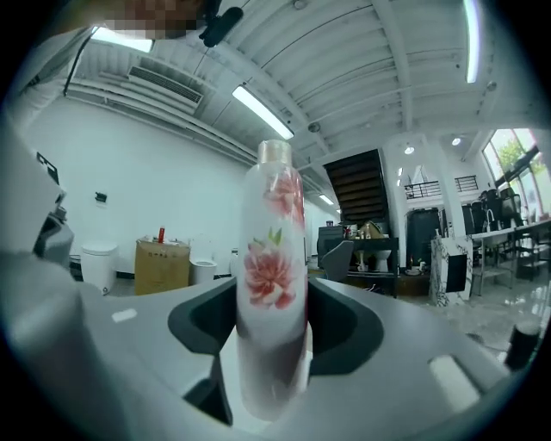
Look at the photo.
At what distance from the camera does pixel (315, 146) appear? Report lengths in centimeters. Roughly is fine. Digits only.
270
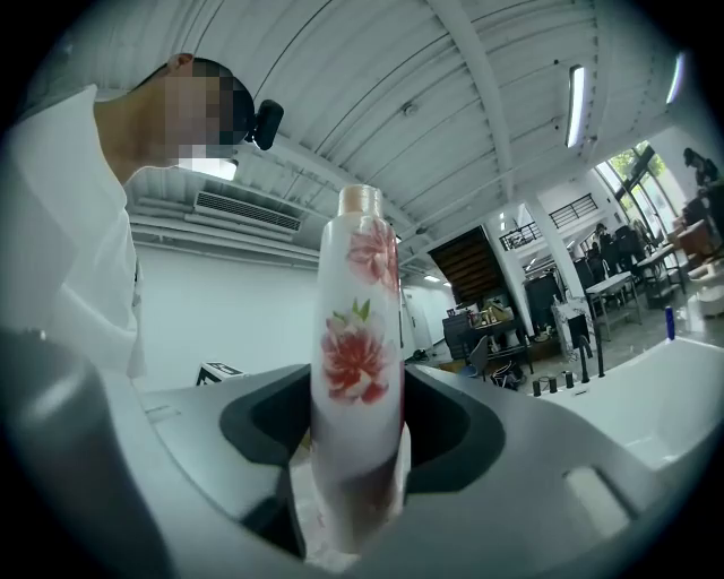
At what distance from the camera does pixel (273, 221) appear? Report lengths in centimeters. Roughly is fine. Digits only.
189
